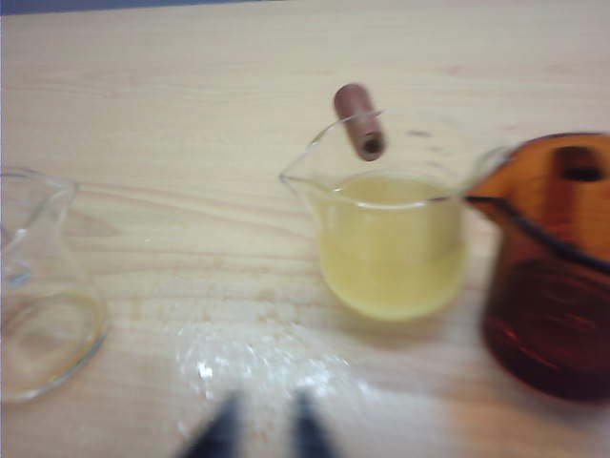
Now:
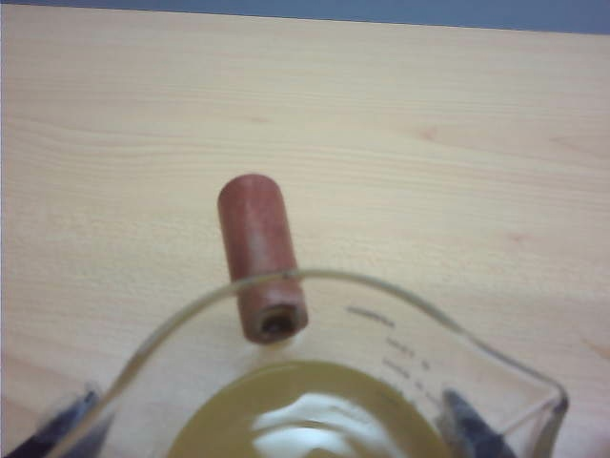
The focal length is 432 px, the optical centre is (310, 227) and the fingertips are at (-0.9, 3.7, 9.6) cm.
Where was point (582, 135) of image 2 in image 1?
[574, 62]
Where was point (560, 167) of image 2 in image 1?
[551, 84]
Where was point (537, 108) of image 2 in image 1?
[541, 46]
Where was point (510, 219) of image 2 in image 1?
[506, 118]
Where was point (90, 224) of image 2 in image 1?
[228, 139]
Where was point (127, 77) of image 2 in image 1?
[226, 53]
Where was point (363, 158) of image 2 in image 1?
[404, 90]
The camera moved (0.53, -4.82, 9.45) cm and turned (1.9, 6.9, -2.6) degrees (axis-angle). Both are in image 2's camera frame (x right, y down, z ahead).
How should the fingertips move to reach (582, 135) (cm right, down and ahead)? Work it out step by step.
Same point in image 1: (574, 62)
Lens distortion: small
Without the rotation = (574, 62) rotated by (-1.9, -6.9, 2.6) degrees = (511, 98)
Disparity in x = 511 - 582 = -71 px
Pixels from centre = 511 - 310 = 201 px
Depth = (focal length * move right - pixels from centre * move ahead) / disparity = (432 * 0.53 - 201 * 9.45) / (-71) = (228.96 - 1899.45) / (-71) = -1670.49 / (-71) = 23.5 cm
Right of the camera = (x - centre x) * depth / focal length = (582 - 310) * 23.5 / 432 = 14.8 cm
Down from the camera = (y - centre y) * depth / focal length = (135 - 227) * 23.5 / 432 = -5.0 cm
Offset = (right, down, depth) - fingertips = (14.8, -5.0, 23.5) - (-0.9, 3.7, 9.6) = (15.7, -8.7, 13.9) cm
Would closing now pinch that exact spot? no
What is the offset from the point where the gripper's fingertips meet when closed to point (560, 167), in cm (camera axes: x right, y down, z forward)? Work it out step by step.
Same point in image 1: (551, 84)
Lens distortion: small
Without the rotation = (551, 84) rotated by (-1.9, -6.9, 2.6) degrees = (490, 117)
Disparity in x = 490 - 560 = -70 px
Pixels from centre = 490 - 310 = 180 px
Depth = (focal length * move right - pixels from centre * move ahead) / disparity = (432 * 0.53 - 180 * 9.45) / (-70) = (228.96 - 1701) / (-70) = -1472.04 / (-70) = 21.0 cm
Right of the camera = (x - centre x) * depth / focal length = (560 - 310) * 21.0 / 432 = 12.2 cm
Down from the camera = (y - centre y) * depth / focal length = (167 - 227) * 21.0 / 432 = -2.9 cm
Offset = (right, down, depth) - fingertips = (12.2, -2.9, 21.0) - (-0.9, 3.7, 9.6) = (13.1, -6.6, 11.4) cm
Would closing now pinch that exact spot? no
